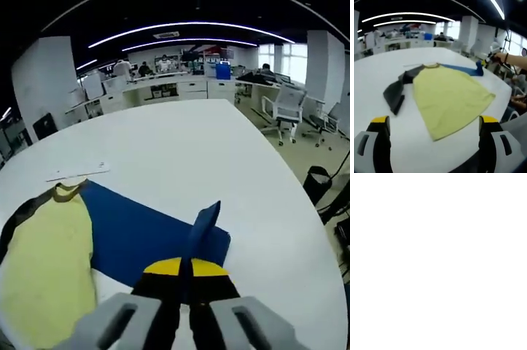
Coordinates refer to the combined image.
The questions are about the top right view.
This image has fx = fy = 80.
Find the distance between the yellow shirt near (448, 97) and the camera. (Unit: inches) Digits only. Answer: 11.7
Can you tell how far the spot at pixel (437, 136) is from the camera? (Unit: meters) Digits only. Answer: 0.175
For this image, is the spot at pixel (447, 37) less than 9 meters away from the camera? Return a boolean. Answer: True
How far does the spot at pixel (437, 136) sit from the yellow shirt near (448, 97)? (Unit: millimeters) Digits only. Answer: 156
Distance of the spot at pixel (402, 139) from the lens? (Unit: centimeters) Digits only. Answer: 14.6
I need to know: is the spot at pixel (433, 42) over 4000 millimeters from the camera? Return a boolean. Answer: False
